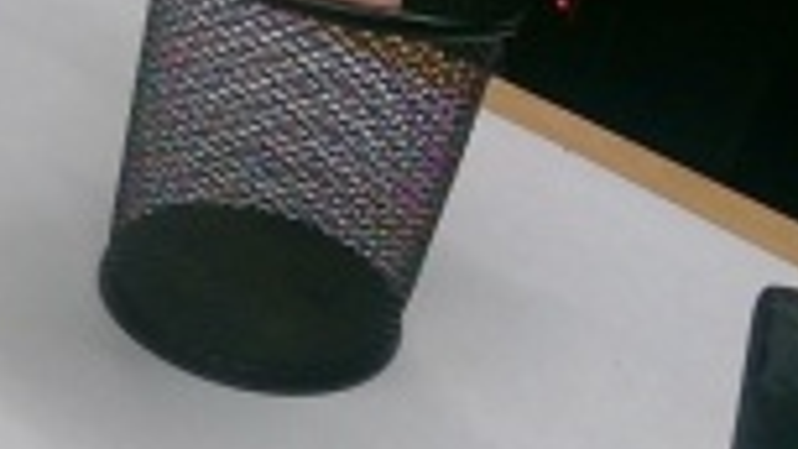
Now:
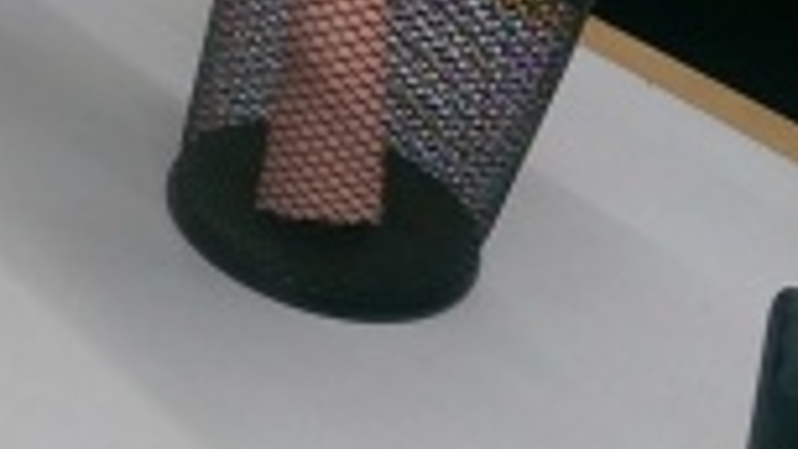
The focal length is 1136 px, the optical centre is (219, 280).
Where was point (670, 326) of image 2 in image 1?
[587, 384]
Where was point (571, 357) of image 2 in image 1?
[491, 419]
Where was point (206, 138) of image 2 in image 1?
[133, 225]
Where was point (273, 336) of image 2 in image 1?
[203, 413]
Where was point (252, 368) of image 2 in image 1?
[182, 444]
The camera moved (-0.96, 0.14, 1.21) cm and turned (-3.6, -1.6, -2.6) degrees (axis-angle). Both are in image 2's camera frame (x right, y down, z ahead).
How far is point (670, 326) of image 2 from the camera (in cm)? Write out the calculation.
Same point in image 1: (587, 384)
Lens distortion: small
Corrected for the turn = (587, 384) rotated by (3.6, 1.6, 2.6) degrees = (617, 330)
Parallax in x = 617 - 670 = -53 px
Pixels from centre = 617 - 219 = 398 px
Depth = (focal length · move right - pixels from centre · move ahead) / parallax = (1136 · (-0.96) - 398 · 1.21) / (-53) = (-1090.56 - 481.58) / (-53) = -1572.14 / (-53) = 29.7 cm
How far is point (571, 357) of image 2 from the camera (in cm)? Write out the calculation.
Same point in image 1: (491, 419)
Lens distortion: small
Corrected for the turn = (491, 419) rotated by (3.6, 1.6, 2.6) degrees = (518, 361)
Parallax in x = 518 - 571 = -53 px
Pixels from centre = 518 - 219 = 299 px
Depth = (focal length · move right - pixels from centre · move ahead) / parallax = (1136 · (-0.96) - 299 · 1.21) / (-53) = (-1090.56 - 361.79) / (-53) = -1452.35 / (-53) = 27.4 cm
